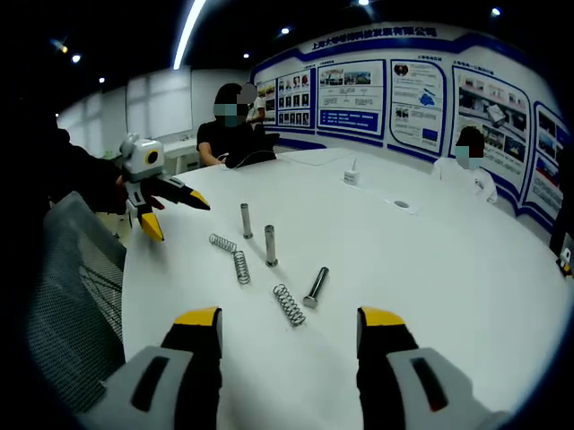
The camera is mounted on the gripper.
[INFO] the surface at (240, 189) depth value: 49.7 centimetres
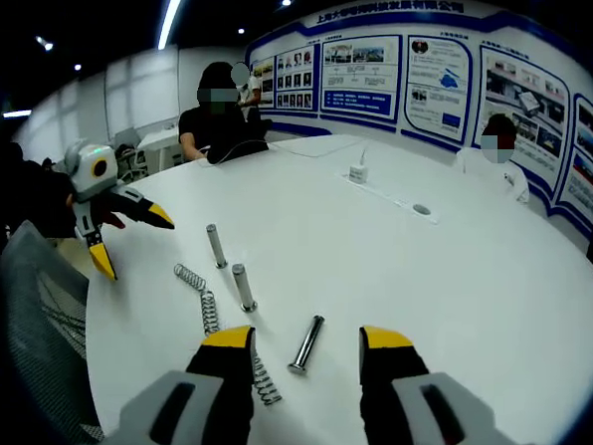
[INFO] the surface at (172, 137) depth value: 161.9 centimetres
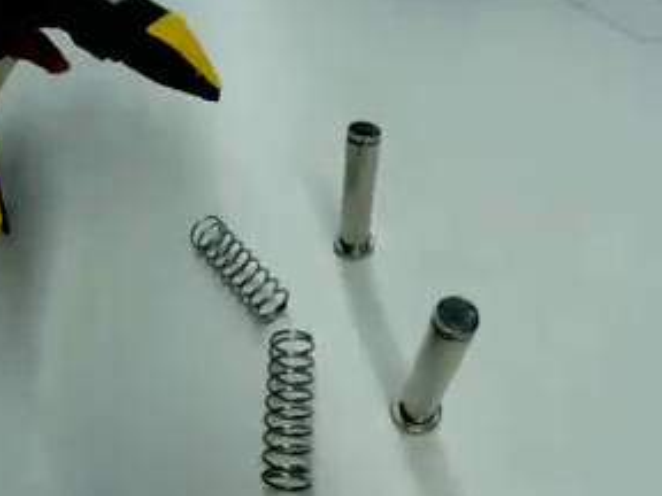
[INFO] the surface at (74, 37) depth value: 20.1 centimetres
